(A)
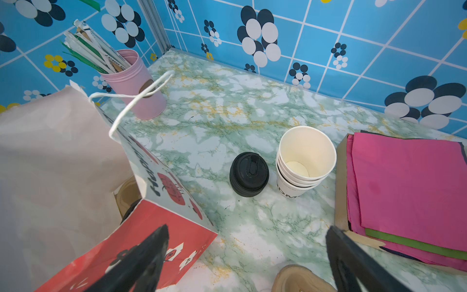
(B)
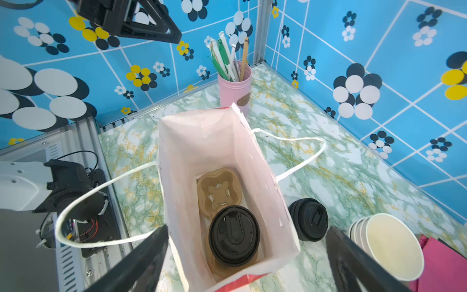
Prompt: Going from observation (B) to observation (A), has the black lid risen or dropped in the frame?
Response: risen

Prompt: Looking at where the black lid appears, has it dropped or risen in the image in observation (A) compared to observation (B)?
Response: risen

